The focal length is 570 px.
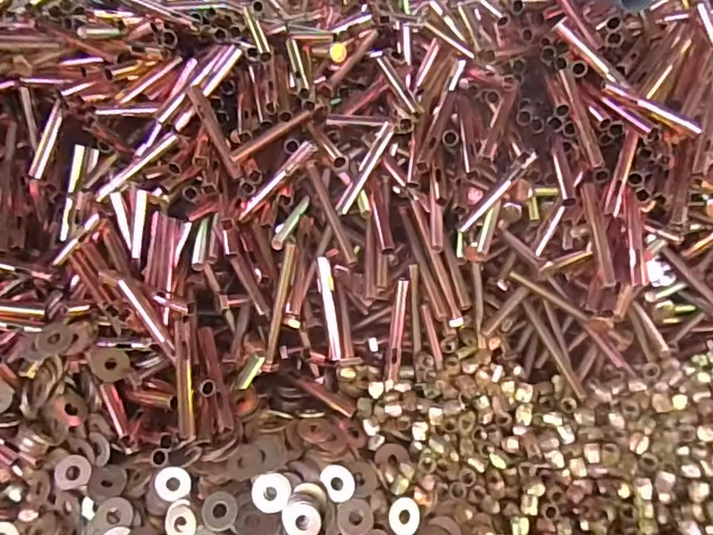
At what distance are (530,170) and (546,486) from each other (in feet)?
0.78

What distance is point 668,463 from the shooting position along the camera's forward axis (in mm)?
402

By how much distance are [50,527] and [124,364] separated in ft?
0.41

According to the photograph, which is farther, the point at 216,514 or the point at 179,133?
the point at 179,133

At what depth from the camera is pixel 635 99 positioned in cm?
44.8

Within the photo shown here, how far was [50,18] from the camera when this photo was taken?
49.3 centimetres

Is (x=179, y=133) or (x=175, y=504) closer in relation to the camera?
(x=175, y=504)

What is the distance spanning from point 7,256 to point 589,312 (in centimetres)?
46.6

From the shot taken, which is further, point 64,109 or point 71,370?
point 64,109

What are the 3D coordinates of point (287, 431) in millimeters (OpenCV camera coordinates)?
(-51, 121, 423)

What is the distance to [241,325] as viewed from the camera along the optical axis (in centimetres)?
45.8

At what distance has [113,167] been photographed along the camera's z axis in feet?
1.66

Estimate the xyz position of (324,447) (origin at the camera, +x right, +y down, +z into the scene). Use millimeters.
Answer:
(-24, 132, 421)

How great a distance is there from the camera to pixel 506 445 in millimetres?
433

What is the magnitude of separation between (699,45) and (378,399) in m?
0.40

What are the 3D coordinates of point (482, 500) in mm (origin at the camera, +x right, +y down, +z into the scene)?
(91, 169, 417)

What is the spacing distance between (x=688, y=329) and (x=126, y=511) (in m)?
0.48

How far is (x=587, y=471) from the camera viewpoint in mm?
416

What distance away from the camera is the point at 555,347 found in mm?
468

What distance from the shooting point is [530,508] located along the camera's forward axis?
1.341 ft

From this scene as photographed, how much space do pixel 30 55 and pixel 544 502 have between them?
526 mm
